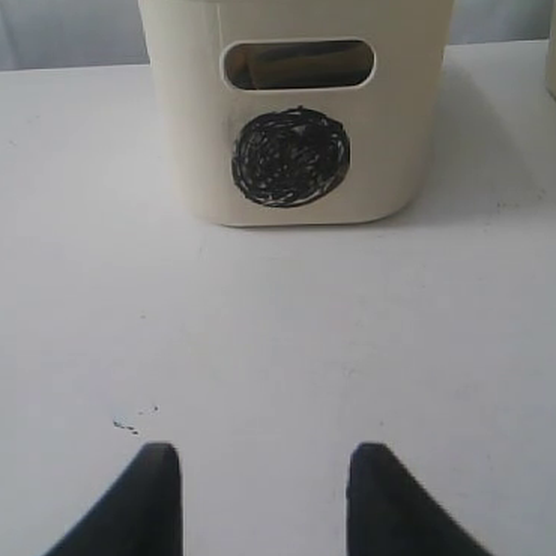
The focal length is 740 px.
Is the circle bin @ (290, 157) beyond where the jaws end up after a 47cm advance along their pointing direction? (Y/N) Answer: N
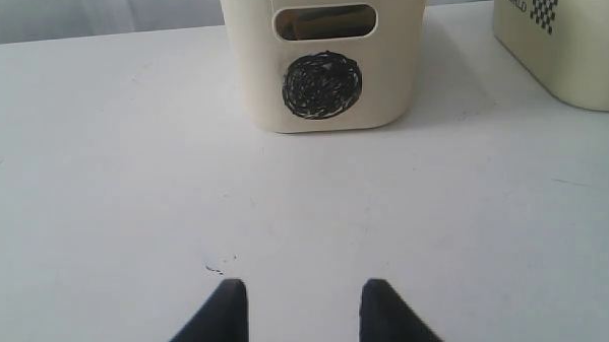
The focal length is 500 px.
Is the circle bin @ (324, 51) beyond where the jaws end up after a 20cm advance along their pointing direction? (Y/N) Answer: Y
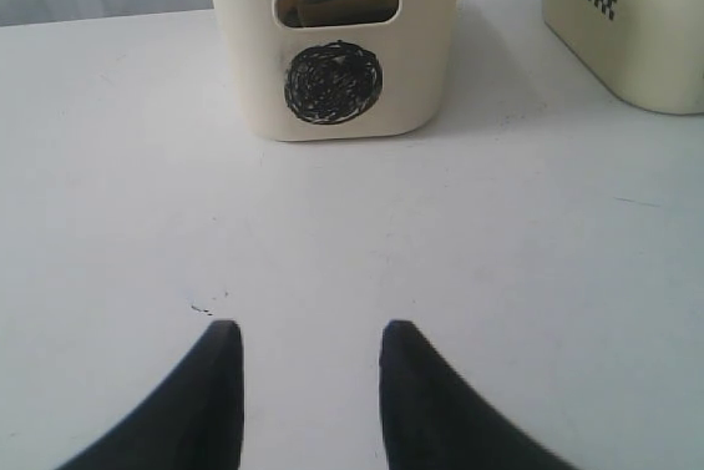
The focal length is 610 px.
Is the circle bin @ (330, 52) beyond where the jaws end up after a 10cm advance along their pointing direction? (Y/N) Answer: Y
